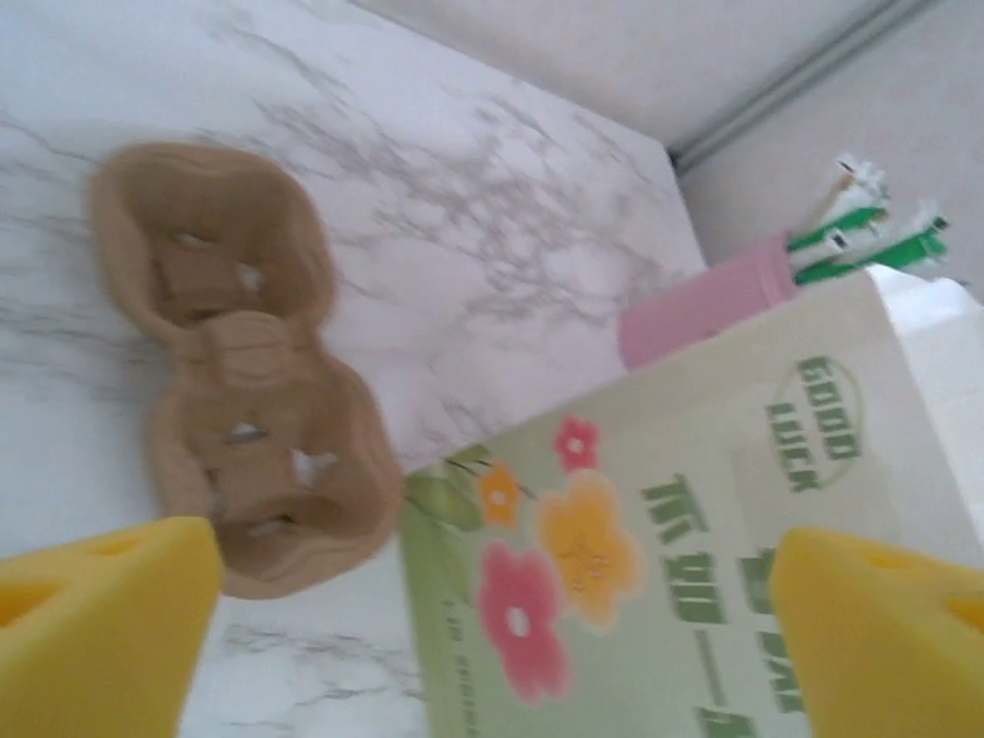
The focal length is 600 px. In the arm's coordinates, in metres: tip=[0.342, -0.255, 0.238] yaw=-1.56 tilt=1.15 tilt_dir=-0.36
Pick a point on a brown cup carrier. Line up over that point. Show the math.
Brown cup carrier: at (268, 445)
Spot straight below the gripper: (162, 633)
Error right in the picture ≈ 0.025 m
Error up in the picture ≈ 0.089 m
Picture right, in the arm's axes = (cos(yaw), sin(yaw)) = (cos(-1.56), sin(-1.56)) = (0.011, -1.000)
Picture up, in the arm's axes = (-sin(yaw), cos(yaw)) = (1.000, 0.011)
Move = error right × picture right + error up × picture up = 0.025 × (0.011, -1.000) + 0.089 × (1.000, 0.011) = (0.089, -0.024) m
New position = tip + move = (0.342, -0.255) + (0.089, -0.024) = (0.431, -0.279) m
Length of the move = √(0.089² + (-0.024)²) = 0.092 m
Lined up already (within 0.02 m)? 0.092 ≥ 0.02, so no
